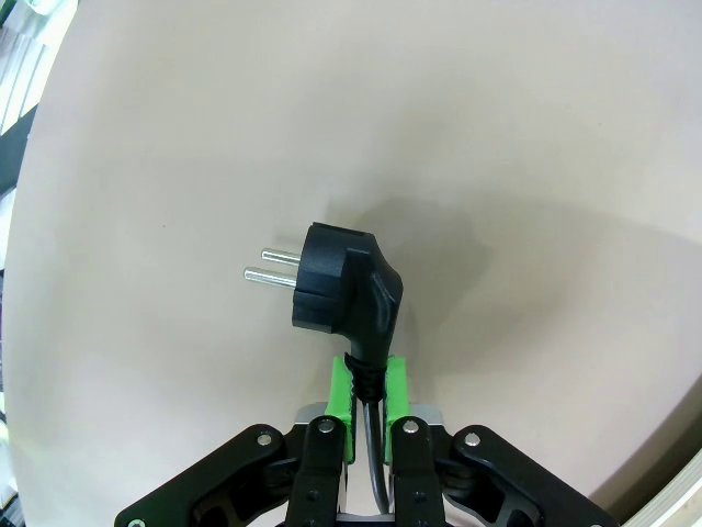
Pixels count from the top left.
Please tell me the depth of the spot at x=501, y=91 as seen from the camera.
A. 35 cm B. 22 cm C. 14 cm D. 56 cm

C

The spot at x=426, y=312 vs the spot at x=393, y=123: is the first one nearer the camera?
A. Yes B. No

B

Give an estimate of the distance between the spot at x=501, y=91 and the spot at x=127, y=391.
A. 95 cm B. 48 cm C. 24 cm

C

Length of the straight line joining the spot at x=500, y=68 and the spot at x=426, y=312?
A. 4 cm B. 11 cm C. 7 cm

B

